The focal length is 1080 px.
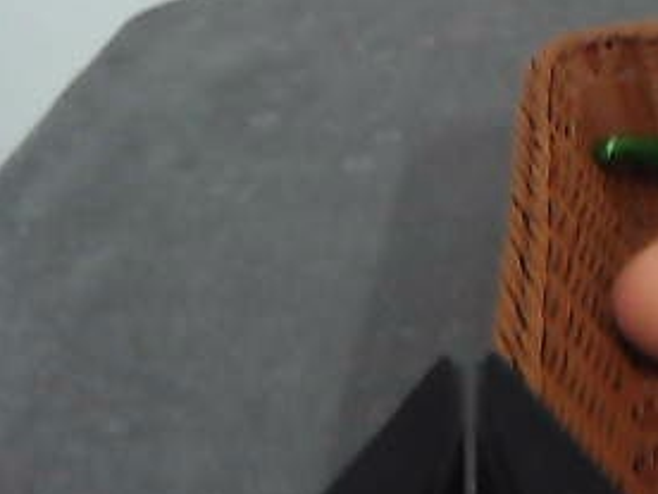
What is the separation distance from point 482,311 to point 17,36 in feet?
1.683

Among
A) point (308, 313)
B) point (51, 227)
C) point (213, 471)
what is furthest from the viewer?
point (51, 227)

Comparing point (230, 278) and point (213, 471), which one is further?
point (230, 278)

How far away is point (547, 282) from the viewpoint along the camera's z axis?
311 millimetres

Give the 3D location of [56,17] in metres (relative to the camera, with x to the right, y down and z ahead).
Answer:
(-0.191, -0.162, 0.782)

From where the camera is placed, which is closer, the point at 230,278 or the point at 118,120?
the point at 230,278

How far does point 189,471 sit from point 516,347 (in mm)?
129

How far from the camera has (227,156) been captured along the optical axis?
1.776 ft

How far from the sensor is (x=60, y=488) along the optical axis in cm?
36.9

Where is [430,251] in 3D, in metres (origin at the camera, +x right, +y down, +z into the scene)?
(0.041, 0.002, 0.437)

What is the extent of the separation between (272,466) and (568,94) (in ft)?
0.593

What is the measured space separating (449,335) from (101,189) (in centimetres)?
21.9

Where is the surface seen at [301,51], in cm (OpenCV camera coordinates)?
(-1.7, -11.6, 64.5)

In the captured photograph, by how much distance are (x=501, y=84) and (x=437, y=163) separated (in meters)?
0.082

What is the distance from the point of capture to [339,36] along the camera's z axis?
65.2 centimetres

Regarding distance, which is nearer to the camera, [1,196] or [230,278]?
[230,278]

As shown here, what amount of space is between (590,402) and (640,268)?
0.048 meters

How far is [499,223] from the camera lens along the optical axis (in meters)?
0.443

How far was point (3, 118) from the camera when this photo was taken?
826mm

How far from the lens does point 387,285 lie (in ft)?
1.392

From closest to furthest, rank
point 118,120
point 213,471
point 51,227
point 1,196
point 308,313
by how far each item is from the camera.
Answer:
point 213,471, point 308,313, point 51,227, point 1,196, point 118,120

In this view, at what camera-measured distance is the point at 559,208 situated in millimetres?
347

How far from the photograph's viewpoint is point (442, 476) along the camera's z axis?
9.8cm
